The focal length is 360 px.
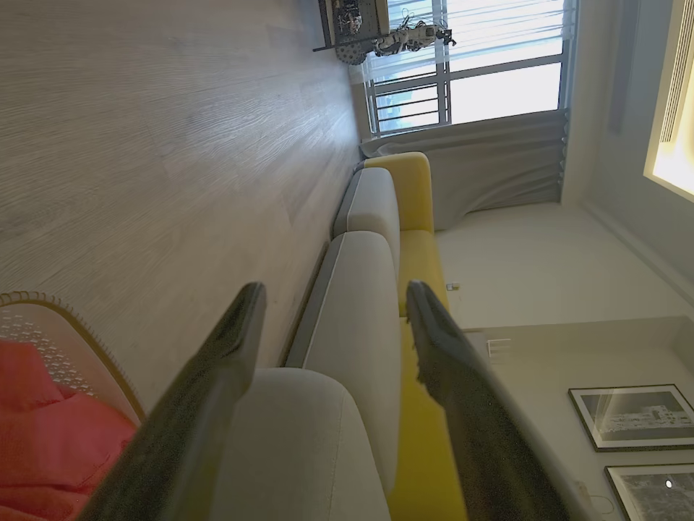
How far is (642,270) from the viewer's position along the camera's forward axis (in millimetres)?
2778

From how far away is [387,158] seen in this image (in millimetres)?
3080

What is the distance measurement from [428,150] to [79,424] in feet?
12.260

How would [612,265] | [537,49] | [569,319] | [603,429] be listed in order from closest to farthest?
[603,429] < [569,319] < [612,265] < [537,49]

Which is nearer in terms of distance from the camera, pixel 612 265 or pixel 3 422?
pixel 3 422

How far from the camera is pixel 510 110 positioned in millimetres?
3608

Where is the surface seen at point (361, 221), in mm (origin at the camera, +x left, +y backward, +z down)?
(-82, -2031, -224)

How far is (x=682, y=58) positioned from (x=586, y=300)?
1.981 m

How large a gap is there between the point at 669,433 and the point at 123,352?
278.0 centimetres

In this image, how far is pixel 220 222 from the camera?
3.039 feet

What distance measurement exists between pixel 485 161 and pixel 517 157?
0.330 m

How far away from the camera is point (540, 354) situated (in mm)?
2566

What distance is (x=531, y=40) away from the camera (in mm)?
3237

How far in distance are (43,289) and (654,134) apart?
12.699ft

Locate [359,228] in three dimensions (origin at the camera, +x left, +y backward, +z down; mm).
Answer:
(-69, -2035, -187)

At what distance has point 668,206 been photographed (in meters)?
2.808

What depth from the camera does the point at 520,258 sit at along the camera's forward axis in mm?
3133

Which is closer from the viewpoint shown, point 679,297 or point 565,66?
point 679,297

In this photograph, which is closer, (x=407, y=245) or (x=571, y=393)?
(x=571, y=393)

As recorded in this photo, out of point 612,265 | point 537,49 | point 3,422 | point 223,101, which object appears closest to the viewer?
point 3,422

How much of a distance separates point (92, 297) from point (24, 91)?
0.999 feet

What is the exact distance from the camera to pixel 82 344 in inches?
14.93

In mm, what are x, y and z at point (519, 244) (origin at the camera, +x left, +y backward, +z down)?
(-1619, -3327, -149)
